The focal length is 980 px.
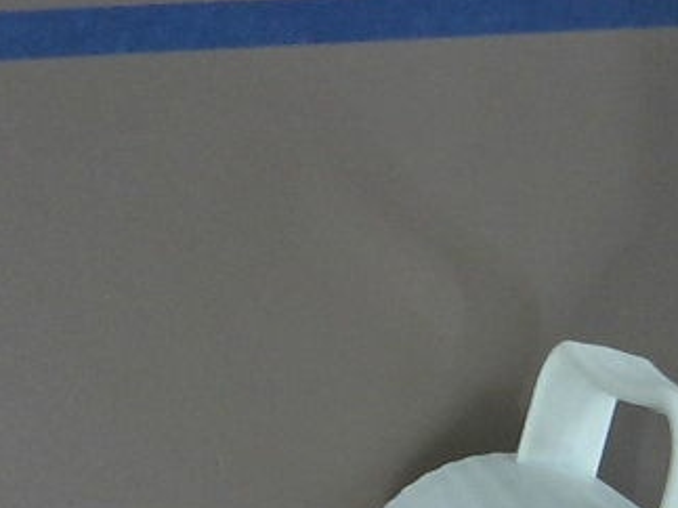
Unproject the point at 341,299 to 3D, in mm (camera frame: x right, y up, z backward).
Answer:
(0, -10, -225)

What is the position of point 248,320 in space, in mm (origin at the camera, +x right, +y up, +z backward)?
(-21, -15, -224)

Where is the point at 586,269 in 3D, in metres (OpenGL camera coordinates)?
(0.057, -0.004, -0.227)

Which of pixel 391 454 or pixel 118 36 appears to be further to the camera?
pixel 391 454

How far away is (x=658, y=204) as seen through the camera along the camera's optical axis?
8.89 inches

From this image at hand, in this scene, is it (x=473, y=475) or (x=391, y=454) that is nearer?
(x=473, y=475)

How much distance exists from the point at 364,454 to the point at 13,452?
0.272 ft

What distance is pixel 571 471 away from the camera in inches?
8.51

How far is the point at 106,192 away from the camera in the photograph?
21.6 centimetres

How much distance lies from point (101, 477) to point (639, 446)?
13.0 centimetres

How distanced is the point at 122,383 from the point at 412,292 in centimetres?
7.0

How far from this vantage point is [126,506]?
23.0cm

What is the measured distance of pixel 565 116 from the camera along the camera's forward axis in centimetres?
22.1

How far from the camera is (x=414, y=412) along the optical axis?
0.231 metres

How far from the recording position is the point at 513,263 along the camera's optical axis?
22.6 centimetres

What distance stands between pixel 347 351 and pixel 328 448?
0.080 feet

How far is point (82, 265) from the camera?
0.718 ft

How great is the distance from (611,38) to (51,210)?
12.9 centimetres

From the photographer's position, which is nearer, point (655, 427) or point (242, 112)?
point (242, 112)

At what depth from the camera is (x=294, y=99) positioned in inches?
8.48

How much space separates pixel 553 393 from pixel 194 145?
9.8 centimetres
